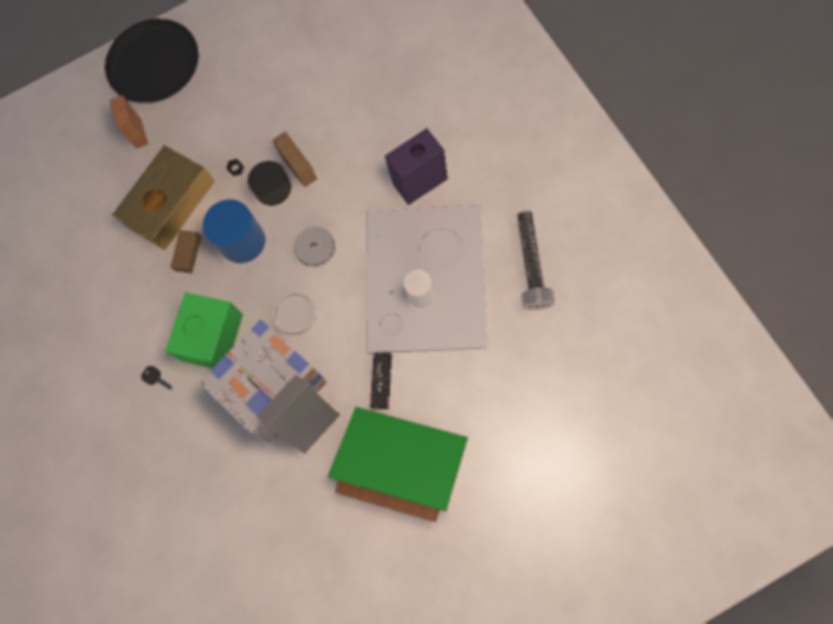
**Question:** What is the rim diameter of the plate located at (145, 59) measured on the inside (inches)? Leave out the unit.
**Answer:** 5

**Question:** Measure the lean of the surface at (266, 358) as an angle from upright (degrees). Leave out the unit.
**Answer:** 90

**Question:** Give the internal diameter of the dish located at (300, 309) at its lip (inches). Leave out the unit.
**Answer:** 2

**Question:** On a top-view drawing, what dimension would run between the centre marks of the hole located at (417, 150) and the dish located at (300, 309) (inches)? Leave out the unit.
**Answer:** 9

